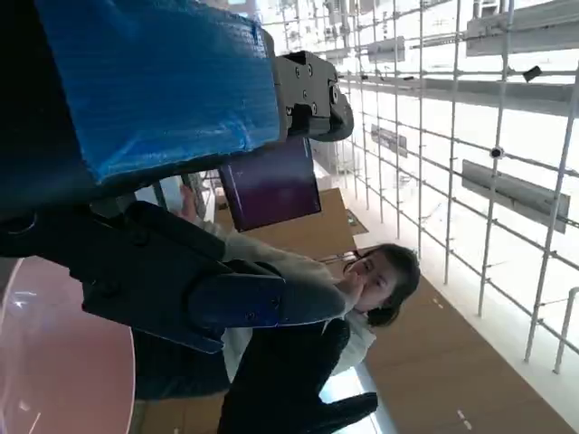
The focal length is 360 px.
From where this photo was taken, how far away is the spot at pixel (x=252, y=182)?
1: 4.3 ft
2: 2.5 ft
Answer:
1
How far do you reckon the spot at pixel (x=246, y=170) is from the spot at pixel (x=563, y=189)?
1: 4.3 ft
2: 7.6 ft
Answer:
2
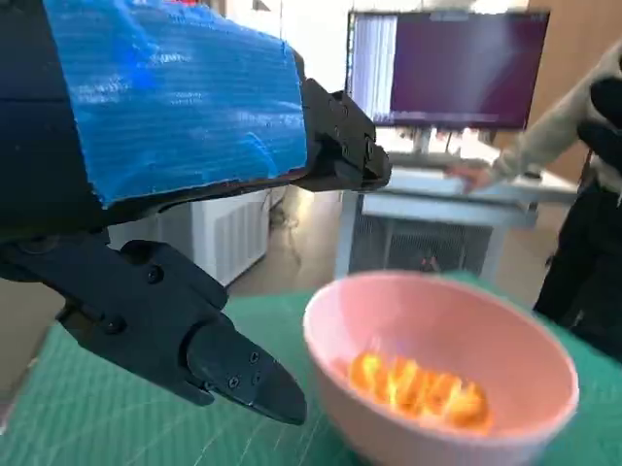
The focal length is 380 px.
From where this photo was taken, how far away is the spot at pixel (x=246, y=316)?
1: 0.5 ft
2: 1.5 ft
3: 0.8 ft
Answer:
2
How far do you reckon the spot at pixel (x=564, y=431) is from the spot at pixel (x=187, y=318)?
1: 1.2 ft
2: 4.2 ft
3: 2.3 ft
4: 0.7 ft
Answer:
1
